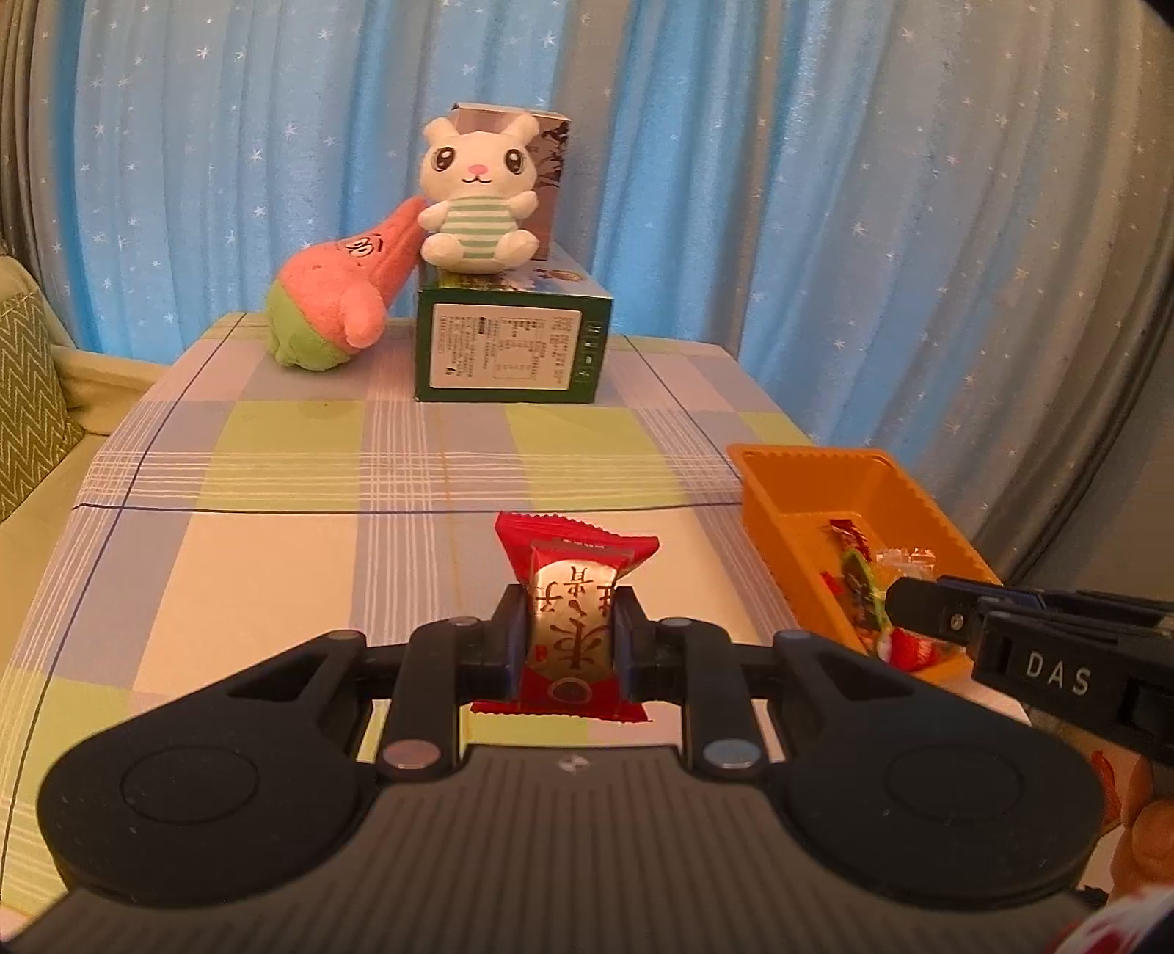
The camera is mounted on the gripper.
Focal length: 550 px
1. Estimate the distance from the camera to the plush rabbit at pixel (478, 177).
49.2 cm
